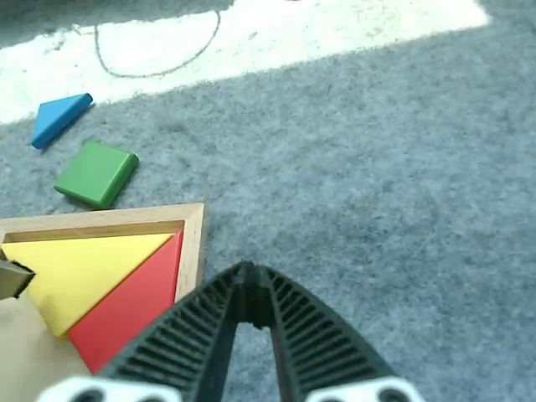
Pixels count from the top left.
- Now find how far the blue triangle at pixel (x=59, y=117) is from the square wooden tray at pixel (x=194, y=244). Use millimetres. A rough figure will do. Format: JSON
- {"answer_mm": 135}
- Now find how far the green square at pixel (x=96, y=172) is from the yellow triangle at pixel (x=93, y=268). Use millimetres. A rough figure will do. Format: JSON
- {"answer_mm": 58}
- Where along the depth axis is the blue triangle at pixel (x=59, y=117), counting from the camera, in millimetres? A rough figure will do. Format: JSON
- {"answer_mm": 239}
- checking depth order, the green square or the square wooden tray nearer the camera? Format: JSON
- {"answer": "square wooden tray"}
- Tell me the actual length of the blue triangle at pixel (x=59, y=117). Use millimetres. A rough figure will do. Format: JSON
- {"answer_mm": 38}
